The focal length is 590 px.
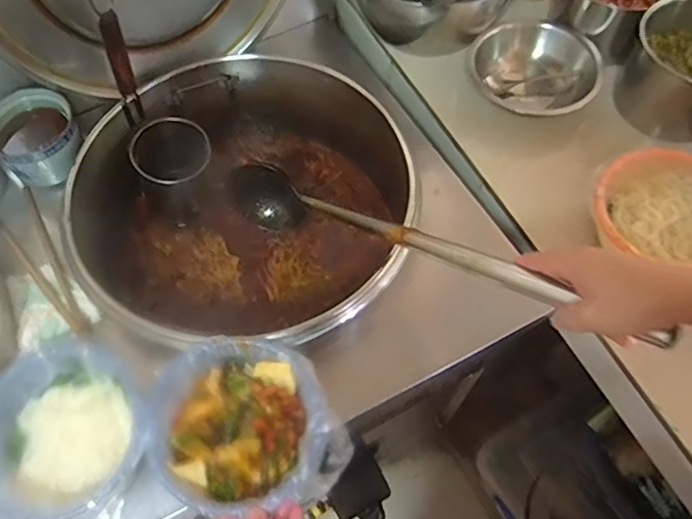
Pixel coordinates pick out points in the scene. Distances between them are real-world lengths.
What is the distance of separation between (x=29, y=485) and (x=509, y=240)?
25.98 inches

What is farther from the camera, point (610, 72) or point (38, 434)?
point (610, 72)

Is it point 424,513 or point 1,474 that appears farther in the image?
point 424,513

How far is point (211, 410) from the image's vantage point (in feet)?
2.05

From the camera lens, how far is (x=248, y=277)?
88.6 centimetres

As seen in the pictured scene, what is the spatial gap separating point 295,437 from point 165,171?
0.47 m

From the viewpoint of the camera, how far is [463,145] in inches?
36.87

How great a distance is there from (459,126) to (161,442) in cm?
63.2

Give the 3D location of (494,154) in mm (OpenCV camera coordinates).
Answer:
(227, -161, 924)

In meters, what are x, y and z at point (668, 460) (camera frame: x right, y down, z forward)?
(0.392, 0.245, 0.737)

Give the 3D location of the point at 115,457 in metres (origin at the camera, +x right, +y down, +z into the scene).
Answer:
(-0.258, 0.221, 0.634)

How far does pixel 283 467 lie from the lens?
0.60 m

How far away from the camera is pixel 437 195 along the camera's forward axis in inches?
33.69

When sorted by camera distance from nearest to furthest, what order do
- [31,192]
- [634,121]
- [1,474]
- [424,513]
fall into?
[1,474], [31,192], [634,121], [424,513]

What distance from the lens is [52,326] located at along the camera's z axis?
70.1 cm

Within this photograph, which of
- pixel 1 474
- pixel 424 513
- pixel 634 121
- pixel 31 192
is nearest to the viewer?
pixel 1 474

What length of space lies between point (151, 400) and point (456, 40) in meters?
0.71

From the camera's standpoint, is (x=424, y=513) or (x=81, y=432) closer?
(x=81, y=432)

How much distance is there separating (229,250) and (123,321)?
26.2 centimetres

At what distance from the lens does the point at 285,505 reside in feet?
1.87

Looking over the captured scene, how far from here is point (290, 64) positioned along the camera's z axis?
88.6 centimetres

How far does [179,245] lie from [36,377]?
1.053ft

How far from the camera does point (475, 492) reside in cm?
142.6
